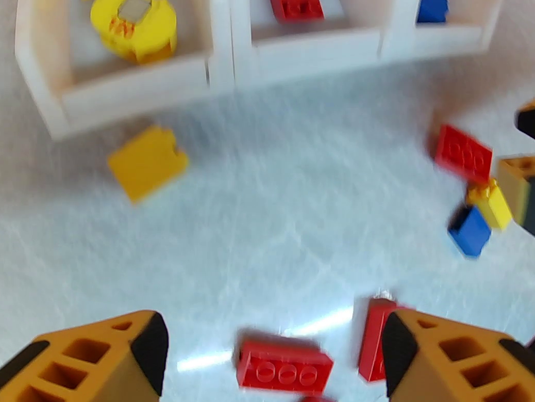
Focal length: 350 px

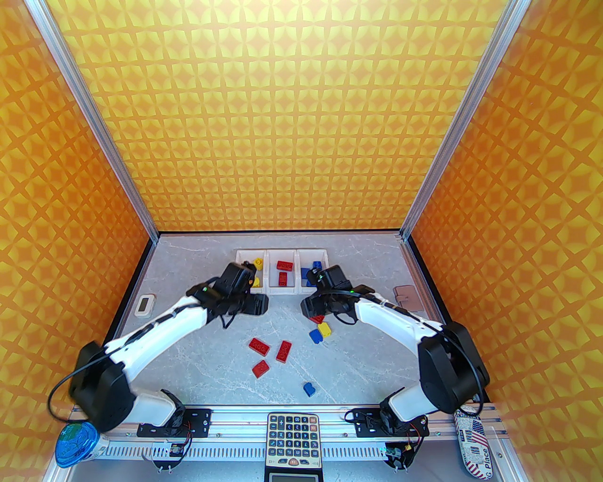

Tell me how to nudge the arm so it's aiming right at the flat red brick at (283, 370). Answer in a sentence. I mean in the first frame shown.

The lateral and vertical move bringing the gripper in line with the flat red brick at (283, 370) is 19 mm to the right and 143 mm down.

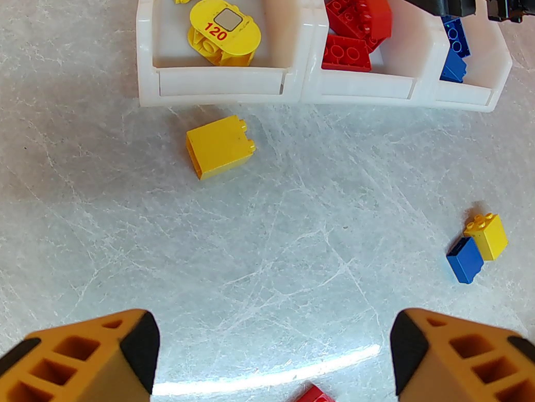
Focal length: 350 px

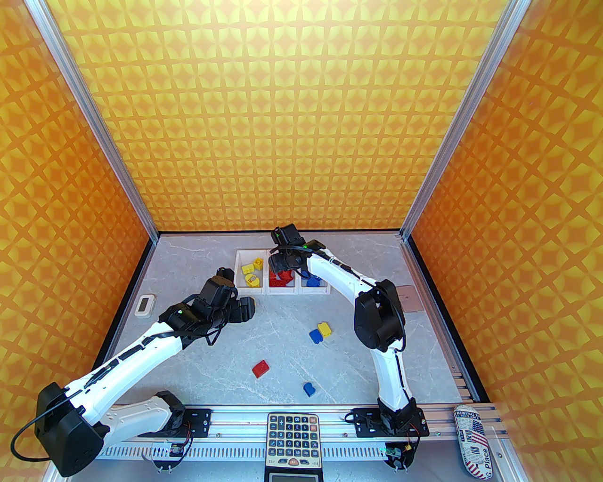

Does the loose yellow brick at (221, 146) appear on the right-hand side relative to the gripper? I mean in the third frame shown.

no

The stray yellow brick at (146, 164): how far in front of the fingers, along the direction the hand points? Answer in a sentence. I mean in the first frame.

Counting only the direction the gripper points, the stray yellow brick at (146, 164) is ahead of the jaw tips by 111 mm.

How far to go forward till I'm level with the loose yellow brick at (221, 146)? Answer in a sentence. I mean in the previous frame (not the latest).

The forward offset of the loose yellow brick at (221, 146) from the gripper's fingertips along the gripper's pointing direction is 156 mm.

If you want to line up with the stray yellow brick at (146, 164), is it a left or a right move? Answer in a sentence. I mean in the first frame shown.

With the gripper as reference, the stray yellow brick at (146, 164) sits to the left.

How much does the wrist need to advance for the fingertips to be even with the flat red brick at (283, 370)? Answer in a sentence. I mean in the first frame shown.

The along-axis distance from the fingertips to the flat red brick at (283, 370) works out to 50 mm.

